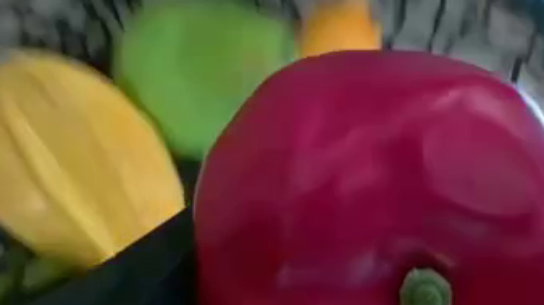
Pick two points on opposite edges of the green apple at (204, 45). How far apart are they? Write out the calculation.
Real span ≈ 6.0 cm
Endpoints: (145, 108), (245, 2)
Span in pixels = √((245 - 145)² + (108 - 2)²) = 146 px
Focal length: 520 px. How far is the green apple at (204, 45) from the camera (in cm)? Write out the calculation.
Distance = focal length × real span / span in pixels = 520 × 6.0 / 146 = 21.4 cm
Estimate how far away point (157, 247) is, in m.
0.076
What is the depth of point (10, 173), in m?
0.194
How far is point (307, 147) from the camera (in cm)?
6.8
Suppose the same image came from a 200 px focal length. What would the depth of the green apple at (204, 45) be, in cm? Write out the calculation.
Distance = focal length × real span / span in pixels = 200 × 6.0 / 146 = 8.2 cm
